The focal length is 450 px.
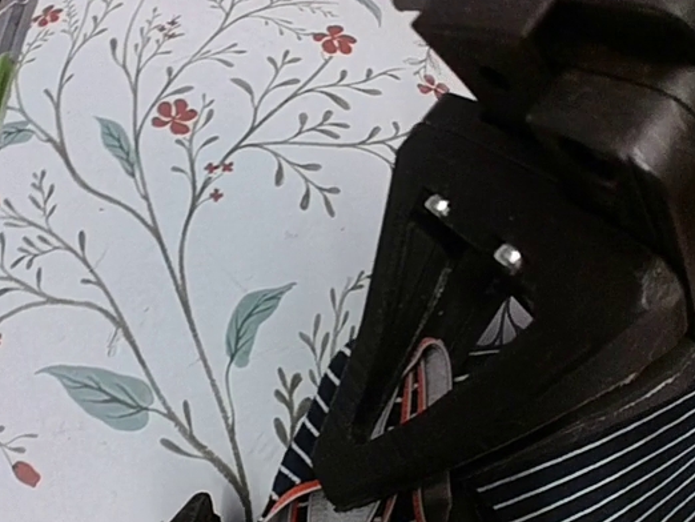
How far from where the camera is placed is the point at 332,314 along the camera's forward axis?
5.08 inches

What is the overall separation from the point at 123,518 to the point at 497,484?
0.332 feet

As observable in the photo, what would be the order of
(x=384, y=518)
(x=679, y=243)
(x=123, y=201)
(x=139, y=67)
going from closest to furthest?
1. (x=679, y=243)
2. (x=384, y=518)
3. (x=123, y=201)
4. (x=139, y=67)

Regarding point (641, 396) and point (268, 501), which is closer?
point (641, 396)

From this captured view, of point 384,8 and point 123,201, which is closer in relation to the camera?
point 123,201

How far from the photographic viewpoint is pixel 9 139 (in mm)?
124

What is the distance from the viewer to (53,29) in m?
0.15

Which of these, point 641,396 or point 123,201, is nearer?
point 641,396

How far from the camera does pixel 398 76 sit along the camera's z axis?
6.96 inches

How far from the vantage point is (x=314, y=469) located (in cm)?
9.3

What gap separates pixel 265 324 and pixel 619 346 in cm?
9.4

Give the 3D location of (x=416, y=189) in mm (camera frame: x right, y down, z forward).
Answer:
(13, -14, 87)

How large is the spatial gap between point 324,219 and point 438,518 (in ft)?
0.30

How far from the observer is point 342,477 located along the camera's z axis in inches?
3.37

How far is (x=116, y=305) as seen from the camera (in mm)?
114

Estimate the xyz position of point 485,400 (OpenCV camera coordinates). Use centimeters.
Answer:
(2.0, 2.0, 6.3)

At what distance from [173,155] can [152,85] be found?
0.03 metres

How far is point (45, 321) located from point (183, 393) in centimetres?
4.5

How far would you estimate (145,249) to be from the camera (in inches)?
4.82

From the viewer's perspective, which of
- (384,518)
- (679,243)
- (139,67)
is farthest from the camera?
(139,67)

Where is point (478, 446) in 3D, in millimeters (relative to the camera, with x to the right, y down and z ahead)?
(21, 30, 67)

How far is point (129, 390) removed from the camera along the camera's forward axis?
0.348 ft

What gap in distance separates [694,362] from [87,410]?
139 millimetres
